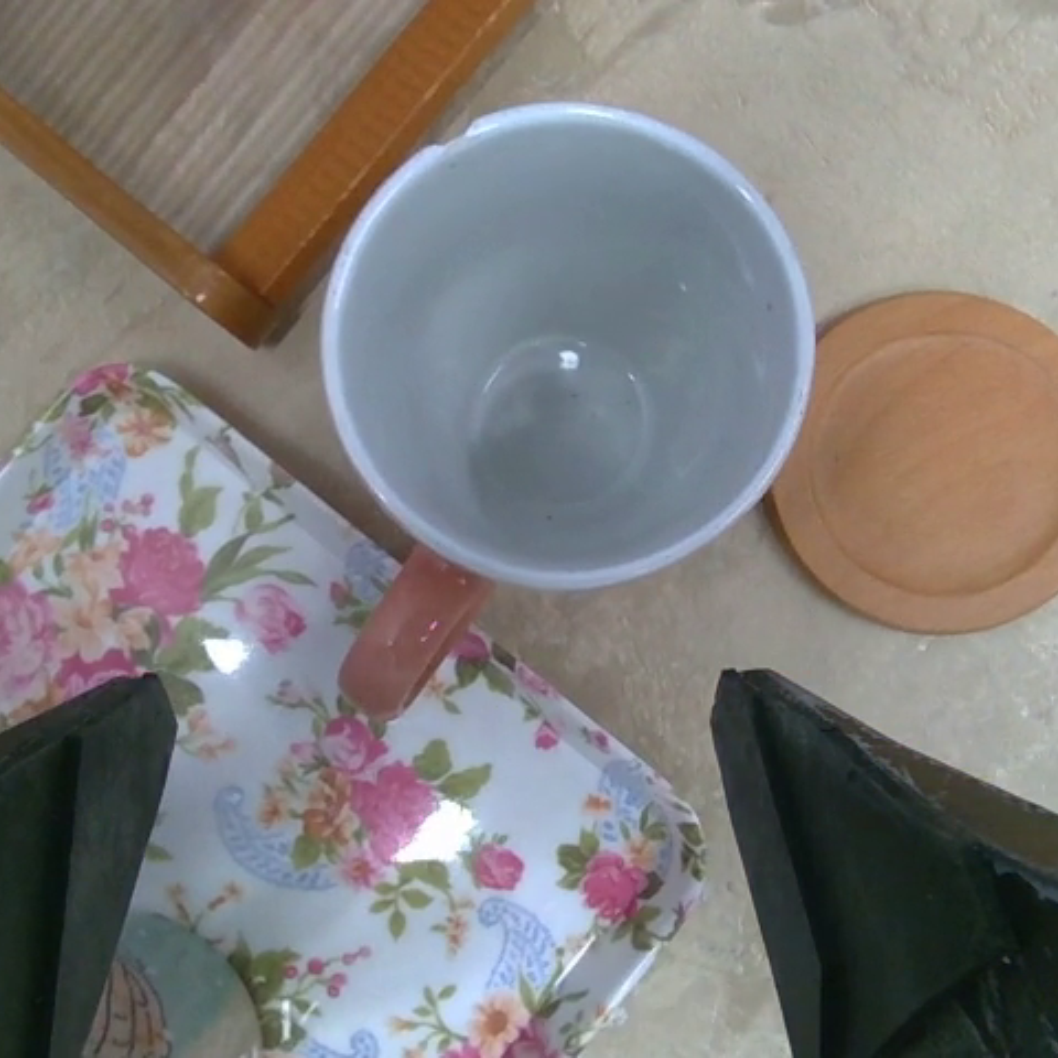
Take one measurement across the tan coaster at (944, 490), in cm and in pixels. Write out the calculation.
Actual size: about 8.8 cm
Opposite edges: (901, 626), (1004, 305)
Size in pixels = sqrt((1004 - 901)^2 + (626 - 305)^2) = 337 px
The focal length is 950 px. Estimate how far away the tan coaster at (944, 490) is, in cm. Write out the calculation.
Distance from the camera = focal length * actual size / size in pixels = 950 * 8.8 / 337 = 24.8 cm
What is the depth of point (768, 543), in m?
0.254
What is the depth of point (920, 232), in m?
0.254
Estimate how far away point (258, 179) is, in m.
0.261
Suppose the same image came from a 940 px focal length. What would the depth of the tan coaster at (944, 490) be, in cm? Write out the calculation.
Distance from the camera = focal length * actual size / size in pixels = 940 * 8.8 / 337 = 24.5 cm
